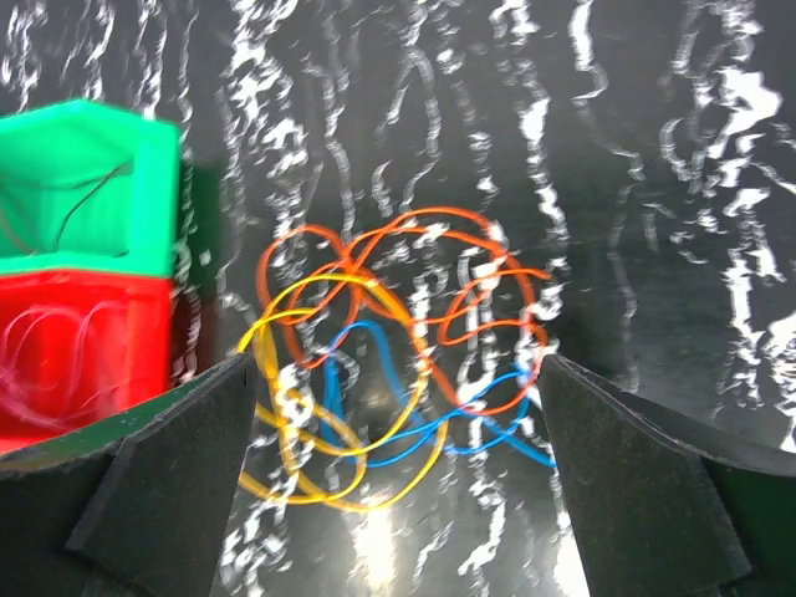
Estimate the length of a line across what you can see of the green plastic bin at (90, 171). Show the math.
Real size ≈ 12.0 cm
Opposite edges: (87, 269), (90, 102)
Size in pixels = sqrt((90 - 87)^2 + (269 - 102)^2) = 167 px
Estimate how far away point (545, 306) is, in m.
0.308
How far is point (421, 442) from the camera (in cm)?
31.7
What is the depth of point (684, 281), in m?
0.287
